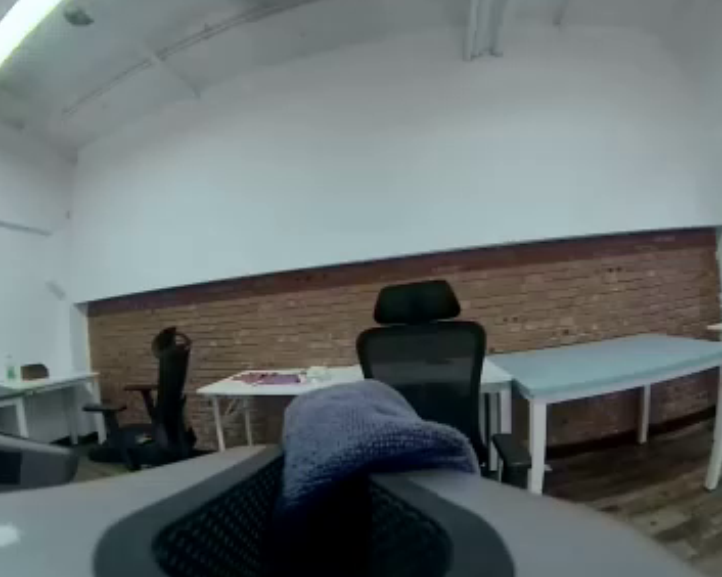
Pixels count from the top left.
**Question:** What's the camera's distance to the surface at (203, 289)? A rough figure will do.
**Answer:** Approximately 2.2 meters.

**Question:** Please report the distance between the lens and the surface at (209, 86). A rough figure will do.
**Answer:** Approximately 2.1 meters.

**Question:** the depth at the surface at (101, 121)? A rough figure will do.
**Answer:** Approximately 2.1 meters.

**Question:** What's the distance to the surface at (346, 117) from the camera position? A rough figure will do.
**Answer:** Approximately 1.9 meters.

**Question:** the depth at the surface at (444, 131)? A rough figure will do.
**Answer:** Approximately 1.9 meters.

